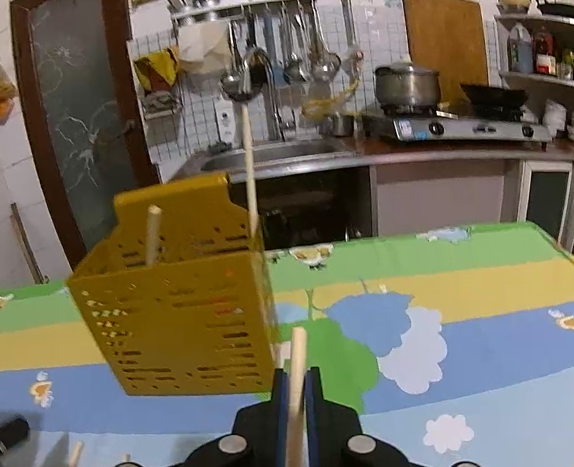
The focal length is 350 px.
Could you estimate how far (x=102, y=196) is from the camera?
1.527m

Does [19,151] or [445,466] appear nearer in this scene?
[445,466]

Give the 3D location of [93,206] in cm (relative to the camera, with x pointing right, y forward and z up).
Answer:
(-96.7, 154.0, 16.9)

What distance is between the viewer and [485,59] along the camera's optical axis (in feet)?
4.473

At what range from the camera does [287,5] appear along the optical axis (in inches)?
47.68

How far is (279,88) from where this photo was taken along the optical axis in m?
1.336

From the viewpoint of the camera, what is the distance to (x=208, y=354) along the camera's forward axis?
25.2 cm

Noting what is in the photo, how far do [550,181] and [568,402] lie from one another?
1211 mm

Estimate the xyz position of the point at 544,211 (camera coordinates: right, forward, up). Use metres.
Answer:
(1.012, 1.096, 0.130)

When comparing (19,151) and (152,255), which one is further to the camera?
(19,151)

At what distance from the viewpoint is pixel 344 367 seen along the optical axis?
28.2cm

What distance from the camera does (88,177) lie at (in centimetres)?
148.0

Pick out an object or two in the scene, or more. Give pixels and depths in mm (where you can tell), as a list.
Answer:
- yellow perforated utensil holder (180, 318): 238 mm
- cartoon tablecloth (517, 323): 291 mm
- wooden chopstick (295, 457)

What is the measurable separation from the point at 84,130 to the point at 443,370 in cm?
168.7

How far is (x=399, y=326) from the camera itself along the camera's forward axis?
1.047 ft

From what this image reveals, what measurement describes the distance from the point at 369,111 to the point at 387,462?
4.862ft

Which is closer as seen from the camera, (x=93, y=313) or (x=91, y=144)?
(x=93, y=313)

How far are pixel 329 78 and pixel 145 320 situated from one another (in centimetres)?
133.3
